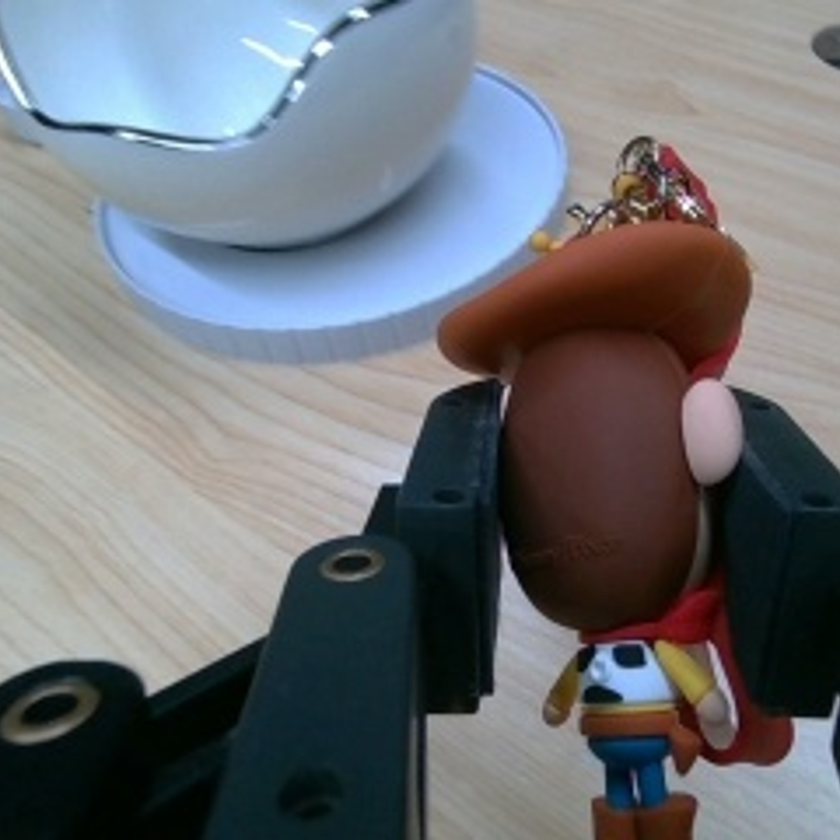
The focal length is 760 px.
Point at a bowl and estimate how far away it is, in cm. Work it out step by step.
Location: (257, 152)
Edges: (36, 124), (449, 124)
Apparent size = 449 - 36 = 413 px
Real size ~ 10.9 cm
Depth = focal length * real size / apparent size = 760 * 10.9 / 413 = 20.1 cm
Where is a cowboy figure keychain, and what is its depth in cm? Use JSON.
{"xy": [603, 330], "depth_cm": 9.6}
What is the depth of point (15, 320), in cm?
25.3
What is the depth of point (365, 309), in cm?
23.1
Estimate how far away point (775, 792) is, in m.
0.161
